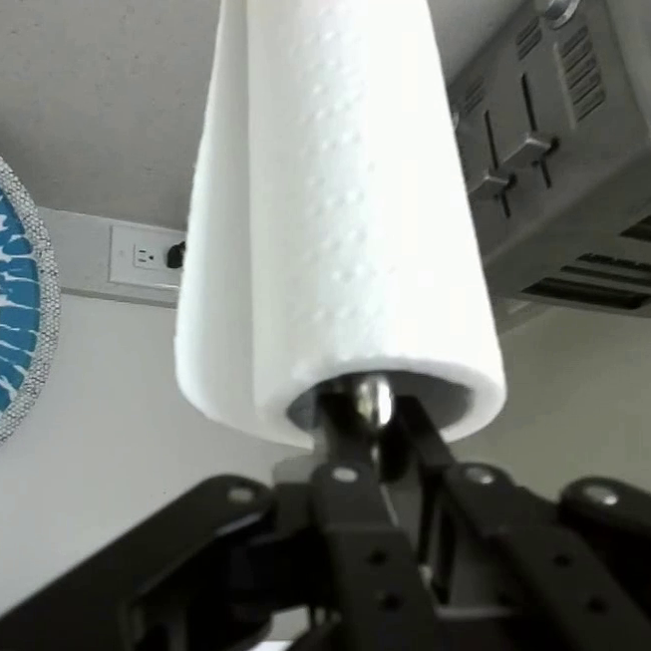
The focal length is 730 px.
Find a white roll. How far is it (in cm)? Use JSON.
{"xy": [334, 290], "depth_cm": 16.0}
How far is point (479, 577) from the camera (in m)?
0.11
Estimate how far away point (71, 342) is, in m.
0.88
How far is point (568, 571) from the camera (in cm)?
9.4
